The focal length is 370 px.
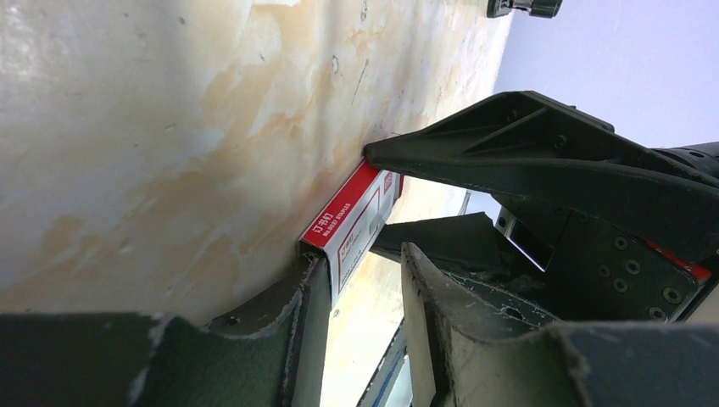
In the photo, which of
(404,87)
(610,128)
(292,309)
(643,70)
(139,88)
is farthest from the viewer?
(643,70)

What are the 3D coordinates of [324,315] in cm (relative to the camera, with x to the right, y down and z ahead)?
(-1.4, 3.7, 12.0)

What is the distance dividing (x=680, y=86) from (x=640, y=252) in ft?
2.226

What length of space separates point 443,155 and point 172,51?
0.109 meters

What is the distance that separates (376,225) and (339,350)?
0.093 m

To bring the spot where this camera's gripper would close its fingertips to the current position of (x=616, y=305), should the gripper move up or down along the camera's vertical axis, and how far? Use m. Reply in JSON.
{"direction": "down", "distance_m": 0.023}

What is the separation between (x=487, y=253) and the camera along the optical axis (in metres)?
0.180

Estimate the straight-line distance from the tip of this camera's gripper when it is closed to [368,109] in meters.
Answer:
0.059

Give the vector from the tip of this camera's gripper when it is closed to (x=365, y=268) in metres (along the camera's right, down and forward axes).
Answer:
(0.000, 0.020, 0.073)

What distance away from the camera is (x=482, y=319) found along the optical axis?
0.240 feet

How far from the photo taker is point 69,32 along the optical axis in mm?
49

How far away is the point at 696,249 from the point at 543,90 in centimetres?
67.5

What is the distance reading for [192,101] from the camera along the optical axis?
7.1 cm

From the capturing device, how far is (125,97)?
0.059 metres

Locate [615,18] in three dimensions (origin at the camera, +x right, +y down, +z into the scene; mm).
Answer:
(428, -317, 619)

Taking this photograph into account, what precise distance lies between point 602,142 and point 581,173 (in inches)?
0.94

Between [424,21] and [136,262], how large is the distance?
0.173 meters

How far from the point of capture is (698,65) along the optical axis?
596mm

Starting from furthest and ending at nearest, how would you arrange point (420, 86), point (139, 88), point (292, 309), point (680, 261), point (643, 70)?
point (643, 70) > point (420, 86) > point (680, 261) > point (292, 309) > point (139, 88)

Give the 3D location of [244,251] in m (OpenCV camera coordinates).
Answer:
(-0.034, 0.013, 0.102)

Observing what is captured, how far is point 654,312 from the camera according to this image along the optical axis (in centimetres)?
13.6

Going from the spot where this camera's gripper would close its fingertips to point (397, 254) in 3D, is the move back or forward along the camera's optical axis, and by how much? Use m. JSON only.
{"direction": "forward", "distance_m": 0.029}

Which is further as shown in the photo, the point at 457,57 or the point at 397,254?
the point at 457,57

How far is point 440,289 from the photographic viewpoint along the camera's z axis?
94 mm

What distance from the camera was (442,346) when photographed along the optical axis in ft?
0.231

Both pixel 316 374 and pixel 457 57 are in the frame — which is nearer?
pixel 316 374

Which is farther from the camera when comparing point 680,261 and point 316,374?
point 680,261
